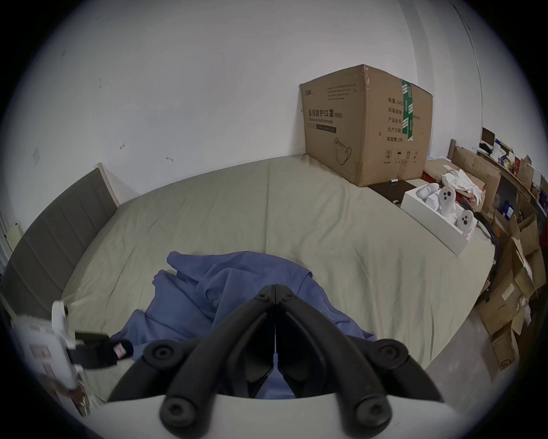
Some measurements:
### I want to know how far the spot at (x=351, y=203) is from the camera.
50.9cm

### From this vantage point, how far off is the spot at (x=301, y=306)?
7.9cm

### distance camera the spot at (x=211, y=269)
32.4cm

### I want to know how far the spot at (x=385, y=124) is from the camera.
45.9cm

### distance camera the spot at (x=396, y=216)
42.7cm

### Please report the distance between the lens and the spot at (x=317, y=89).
65.7cm

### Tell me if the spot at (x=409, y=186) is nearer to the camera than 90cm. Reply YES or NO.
YES

